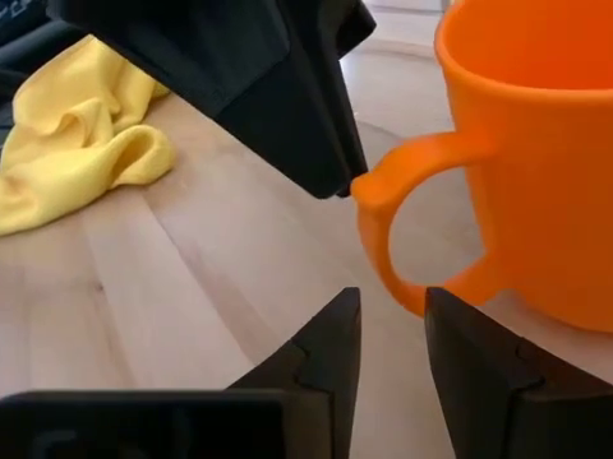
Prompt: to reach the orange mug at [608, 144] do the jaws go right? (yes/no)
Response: yes

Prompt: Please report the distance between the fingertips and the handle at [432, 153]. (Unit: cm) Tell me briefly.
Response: My estimate: 3.9cm.

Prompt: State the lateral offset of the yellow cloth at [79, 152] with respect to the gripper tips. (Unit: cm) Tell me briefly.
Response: For the yellow cloth at [79, 152]: 23.8cm to the left.

